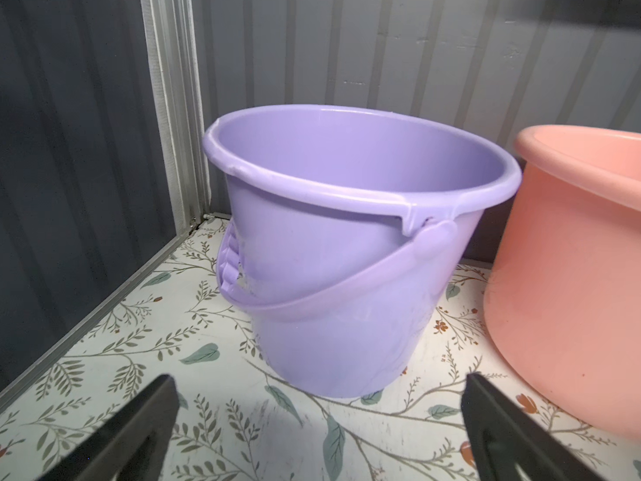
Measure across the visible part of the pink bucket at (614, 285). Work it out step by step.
Actual size ≈ 24.3 cm
Edge pixels: (610, 130), (610, 431)
Apparent size = 431 − 130 = 301 px
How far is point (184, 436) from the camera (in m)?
0.205
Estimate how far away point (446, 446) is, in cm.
21.2
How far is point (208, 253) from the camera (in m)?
0.381
